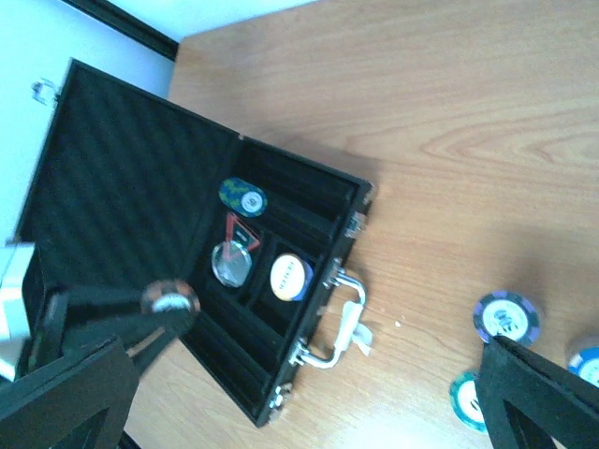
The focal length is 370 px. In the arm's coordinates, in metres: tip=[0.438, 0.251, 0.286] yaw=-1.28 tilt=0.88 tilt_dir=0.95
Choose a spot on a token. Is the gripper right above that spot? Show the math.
Token: at (504, 312)
Going straight down, the gripper lands at: (481, 322)
Gap right in the image: about 0.014 m
Gap up in the image: about 0.006 m
Image right, in the arm's axes = (cos(yaw), sin(yaw)) = (cos(-1.28), sin(-1.28)) = (0.287, -0.958)
Image up, in the arm's axes = (-sin(yaw), cos(yaw)) = (0.958, 0.287)
Move = gap right * image right + gap up * image up = 0.014 * (0.287, -0.958) + 0.006 * (0.958, 0.287) = (0.010, -0.012) m
Target = tip + move = (0.438, 0.251) + (0.010, -0.012) = (0.448, 0.239) m
Length of the move = sqrt(0.010^2 + (-0.012)^2) = 0.016 m
Lined up (within 0.02 m)? 0.016 < 0.02, so yes
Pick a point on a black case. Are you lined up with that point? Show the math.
Black case: at (124, 210)
Going straight down, the gripper lands at: (481, 322)
Gap right in the image: about -0.392 m
Gap up in the image: about 0.123 m
Image right, in the arm's axes = (cos(yaw), sin(yaw)) = (cos(-1.28), sin(-1.28)) = (0.287, -0.958)
Image up, in the arm's axes = (-sin(yaw), cos(yaw)) = (0.958, 0.287)
Move = gap right * image right + gap up * image up = -0.392 * (0.287, -0.958) + 0.123 * (0.958, 0.287) = (0.005, 0.411) m
Target = tip + move = (0.438, 0.251) + (0.005, 0.411) = (0.443, 0.662) m
Length of the move = sqrt(0.005^2 + 0.411^2) = 0.411 m
Lined up (within 0.02 m)? 0.411 >= 0.02, so no
